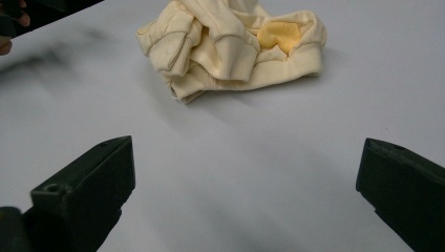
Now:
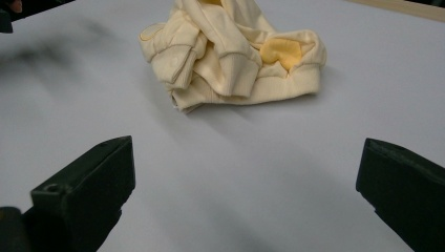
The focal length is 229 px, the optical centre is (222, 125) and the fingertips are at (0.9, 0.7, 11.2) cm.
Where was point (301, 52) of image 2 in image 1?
[300, 33]
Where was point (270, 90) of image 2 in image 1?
[270, 74]
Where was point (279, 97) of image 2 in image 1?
[280, 79]
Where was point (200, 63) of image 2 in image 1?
[197, 50]
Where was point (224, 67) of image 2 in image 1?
[219, 51]
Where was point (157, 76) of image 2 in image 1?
[154, 66]
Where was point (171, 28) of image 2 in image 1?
[166, 18]
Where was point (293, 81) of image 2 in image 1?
[293, 62]
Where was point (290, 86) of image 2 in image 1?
[290, 68]
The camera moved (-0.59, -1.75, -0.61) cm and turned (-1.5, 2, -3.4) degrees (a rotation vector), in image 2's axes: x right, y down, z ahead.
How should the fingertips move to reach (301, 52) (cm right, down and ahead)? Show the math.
In image 1: (300, 33)
Lens distortion: small
Corrected for the turn = (300, 33) rotated by (1.5, -2, 3.4) degrees = (297, 32)
Disparity in y = 32 − 52 = -20 px
Pixels from centre = 32 − 125 = -93 px
Depth = (focal length × move down − pixels from centre × move ahead) / disparity = (229 × (-1.75) − (-93) × (-0.61)) / (-20) = (-400.75 − 56.73) / (-20) = -457.48 / (-20) = 22.9 cm
Right of the camera = (x − centre x) × depth / focal length = (301 − 222) × 22.9 / 229 = 7.9 cm
Down from the camera = (y − centre y) × depth / focal length = (52 − 125) × 22.9 / 229 = -7.3 cm
From the fingertips = (right, down, depth) − fingertips = (7.9, -7.3, 22.9) − (0.9, 0.7, 11.2) = (7.0, -8.0, 11.7) cm
Would closing now pinch that exact spot? no
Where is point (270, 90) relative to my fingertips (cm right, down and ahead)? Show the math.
In image 1: (270, 74)
Lens distortion: small
Corrected for the turn = (270, 74) rotated by (1.5, -2, 3.4) degrees = (265, 71)
Disparity in y = 71 − 90 = -19 px
Pixels from centre = 71 − 125 = -54 px
Depth = (focal length × move down − pixels from centre × move ahead) / disparity = (229 × (-1.75) − (-54) × (-0.61)) / (-19) = (-400.75 − 32.94) / (-19) = -433.69 / (-19) = 22.8 cm
Right of the camera = (x − centre x) × depth / focal length = (270 − 222) × 22.8 / 229 = 4.8 cm
Down from the camera = (y − centre y) × depth / focal length = (90 − 125) × 22.8 / 229 = -3.5 cm
From the fingertips = (right, down, depth) − fingertips = (4.8, -3.5, 22.8) − (0.9, 0.7, 11.2) = (3.9, -4.2, 11.6) cm
Would closing now pinch that exact spot? no
